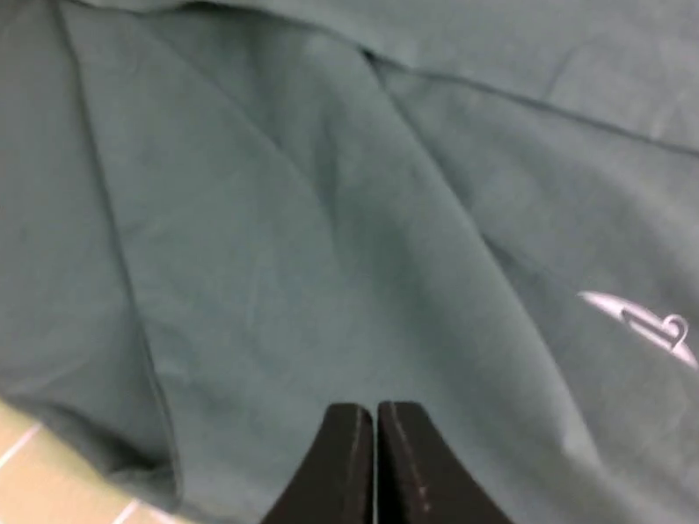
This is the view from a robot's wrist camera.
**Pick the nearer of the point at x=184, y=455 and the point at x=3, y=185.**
the point at x=184, y=455

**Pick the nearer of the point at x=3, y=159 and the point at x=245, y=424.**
the point at x=245, y=424

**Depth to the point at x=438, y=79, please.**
35.1 cm

